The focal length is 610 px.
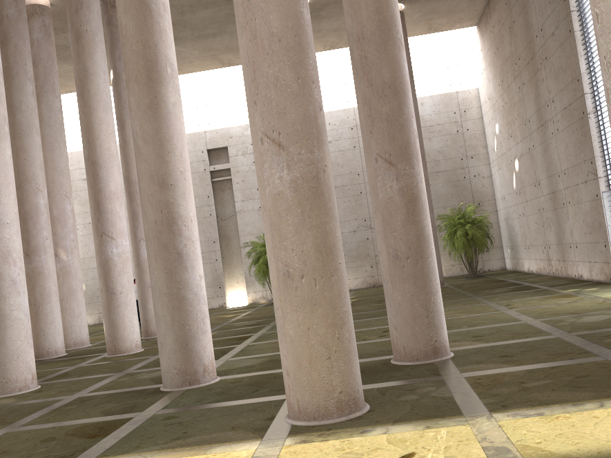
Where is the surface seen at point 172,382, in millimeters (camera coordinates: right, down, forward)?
(-1913, 2219, 8905)

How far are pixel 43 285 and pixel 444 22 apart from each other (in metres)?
18.2

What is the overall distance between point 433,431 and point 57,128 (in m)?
16.3

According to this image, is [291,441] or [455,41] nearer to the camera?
[291,441]

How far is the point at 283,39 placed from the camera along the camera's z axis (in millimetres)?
6153

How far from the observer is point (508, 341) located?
8.96 m

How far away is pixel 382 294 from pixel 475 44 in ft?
39.7

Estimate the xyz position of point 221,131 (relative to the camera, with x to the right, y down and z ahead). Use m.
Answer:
(-3.87, -4.53, 28.45)

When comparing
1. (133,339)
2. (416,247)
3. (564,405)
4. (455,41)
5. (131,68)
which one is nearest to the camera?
(564,405)

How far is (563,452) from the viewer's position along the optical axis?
4.26 meters

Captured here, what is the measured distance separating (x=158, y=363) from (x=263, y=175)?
7.04 meters

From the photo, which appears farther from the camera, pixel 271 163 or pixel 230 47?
pixel 230 47

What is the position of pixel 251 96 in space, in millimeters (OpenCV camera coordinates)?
(-551, -1363, 6287)

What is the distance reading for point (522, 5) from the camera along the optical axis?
1902 centimetres

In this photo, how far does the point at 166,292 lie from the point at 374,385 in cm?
342

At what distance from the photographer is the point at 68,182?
1838 cm

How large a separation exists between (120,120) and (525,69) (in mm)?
12856

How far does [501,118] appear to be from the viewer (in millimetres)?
23776

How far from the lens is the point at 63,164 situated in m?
18.3

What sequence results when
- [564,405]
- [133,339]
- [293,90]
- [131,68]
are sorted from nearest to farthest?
[564,405], [293,90], [131,68], [133,339]

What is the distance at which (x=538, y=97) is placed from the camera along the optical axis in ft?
61.3

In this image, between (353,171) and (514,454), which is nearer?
(514,454)

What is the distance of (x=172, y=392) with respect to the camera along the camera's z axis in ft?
28.7
